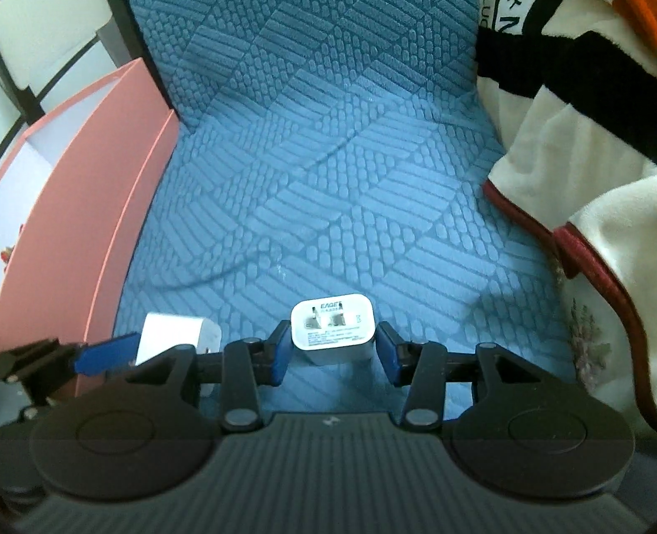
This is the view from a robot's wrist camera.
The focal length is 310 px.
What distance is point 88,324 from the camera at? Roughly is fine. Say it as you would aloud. twenty centimetres
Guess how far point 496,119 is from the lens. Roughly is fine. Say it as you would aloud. twenty-five centimetres
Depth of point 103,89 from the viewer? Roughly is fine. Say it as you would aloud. twenty-four centimetres
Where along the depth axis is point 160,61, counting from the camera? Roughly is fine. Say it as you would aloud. twenty-four centimetres
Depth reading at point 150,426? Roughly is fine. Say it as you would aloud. five centimetres
